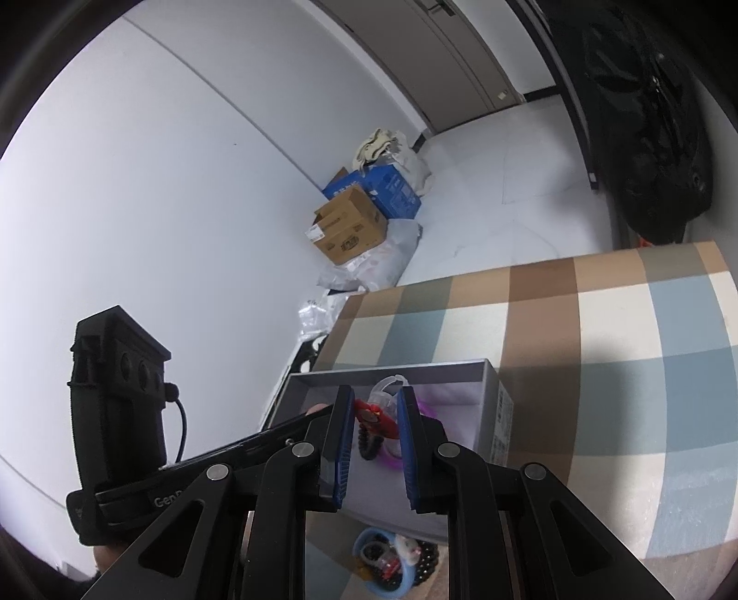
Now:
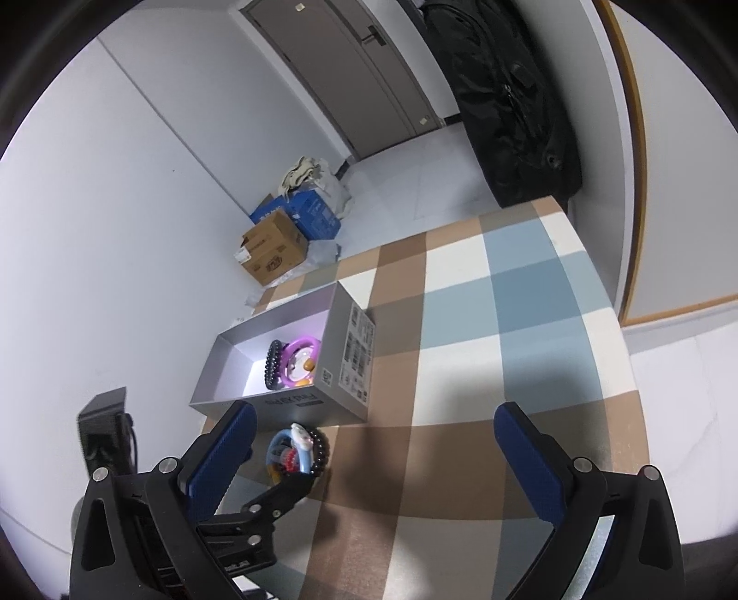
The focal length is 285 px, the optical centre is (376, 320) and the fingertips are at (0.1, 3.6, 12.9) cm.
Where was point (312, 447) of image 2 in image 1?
[419, 560]
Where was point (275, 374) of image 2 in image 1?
[377, 443]
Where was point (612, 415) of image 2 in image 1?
out of view
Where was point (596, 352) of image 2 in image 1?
out of view
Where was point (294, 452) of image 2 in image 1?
[396, 562]
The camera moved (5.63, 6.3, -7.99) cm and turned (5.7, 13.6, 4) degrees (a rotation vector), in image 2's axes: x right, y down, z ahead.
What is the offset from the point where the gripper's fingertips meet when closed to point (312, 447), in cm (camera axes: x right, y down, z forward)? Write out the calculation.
Same point in image 1: (419, 560)
Lens distortion: too large to triangulate
Depth ≈ 20.2 cm
Right of the camera ≈ -5.0 cm
Down from the camera ≈ 9.9 cm
From the fingertips = (right, down, depth) − fingertips = (-5.0, 9.9, 20.2) − (0.1, 3.6, 12.9) = (-5.1, 6.3, 7.3) cm
Between the fingers? no
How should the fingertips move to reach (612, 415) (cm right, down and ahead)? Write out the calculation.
Same point in image 1: out of view, so can't triangulate
Depth ≈ 11.3 cm
Right of the camera ≈ 13.3 cm
Down from the camera ≈ 5.4 cm
From the fingertips = (right, down, depth) − fingertips = (13.3, 5.4, 11.3) − (0.1, 3.6, 12.9) = (13.2, 1.8, -1.6) cm
Between the fingers? no
